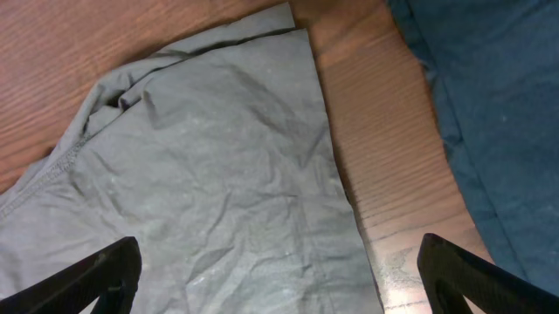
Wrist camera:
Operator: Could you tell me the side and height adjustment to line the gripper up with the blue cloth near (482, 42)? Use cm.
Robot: Shift it 15.5 cm right and 6.1 cm up.
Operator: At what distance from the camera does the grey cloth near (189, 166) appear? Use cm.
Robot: The depth is 28.1 cm.
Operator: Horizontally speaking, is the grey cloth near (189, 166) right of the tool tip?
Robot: No.
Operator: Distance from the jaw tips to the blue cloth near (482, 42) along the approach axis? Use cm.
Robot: Looks like 15.9 cm.
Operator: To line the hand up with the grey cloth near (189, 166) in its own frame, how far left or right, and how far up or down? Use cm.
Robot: It's 8.8 cm left and 5.5 cm down.
